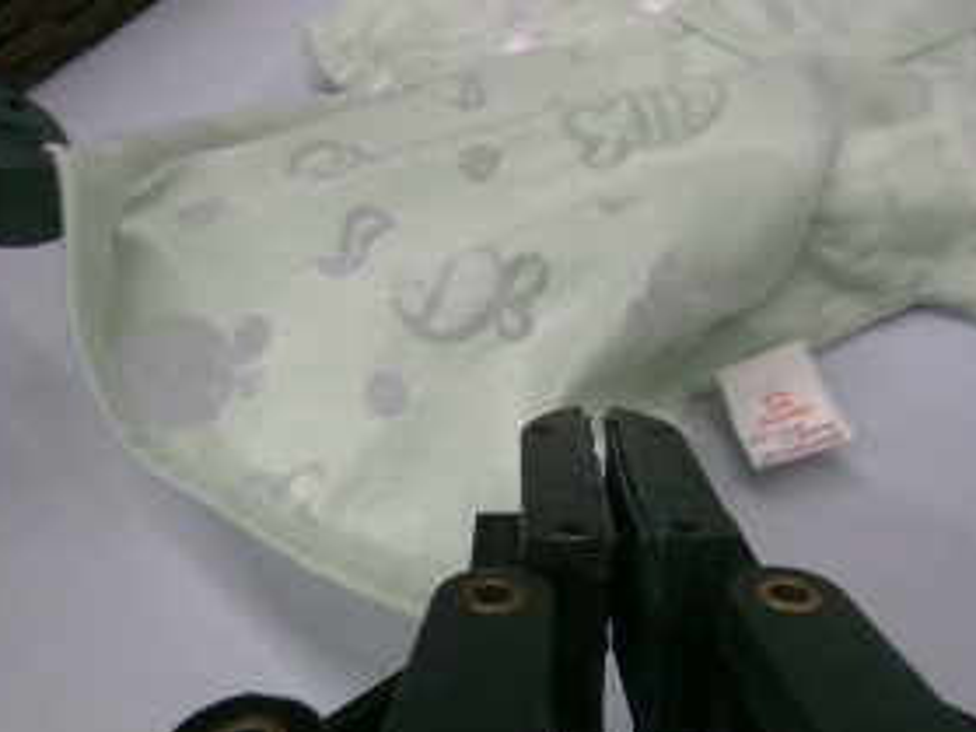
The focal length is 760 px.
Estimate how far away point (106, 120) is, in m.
0.278
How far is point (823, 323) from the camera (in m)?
0.168
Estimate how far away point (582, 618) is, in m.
0.076
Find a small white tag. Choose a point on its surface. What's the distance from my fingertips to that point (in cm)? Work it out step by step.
Where the fingertips would meet: at (587, 464), depth: about 11.2 cm
Small white tag: at (781, 418), depth: about 15.4 cm
Ahead = object depth - fingertip depth = 15.4 - 11.2 = 4.2 cm
Right of the fingertips: about 4.3 cm
Down from the fingertips: about -0.7 cm
Distance = sqrt(ahead^2 + right^2 + down^2) = sqrt(4.2^2 + 4.3^2 + (-0.7)^2) = 6.1 cm
